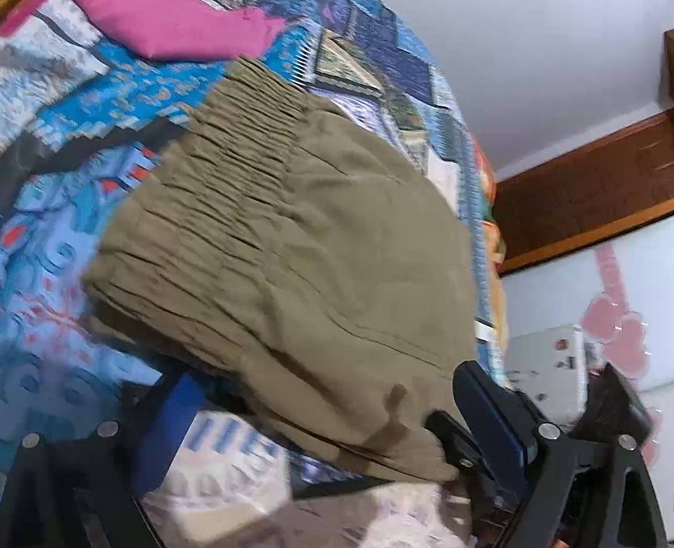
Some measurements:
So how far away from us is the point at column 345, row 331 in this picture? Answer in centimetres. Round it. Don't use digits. thirteen centimetres
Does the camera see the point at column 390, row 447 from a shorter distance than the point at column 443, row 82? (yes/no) yes
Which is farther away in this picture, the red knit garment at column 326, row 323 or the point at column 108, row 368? not in view
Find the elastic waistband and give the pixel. column 221, row 170
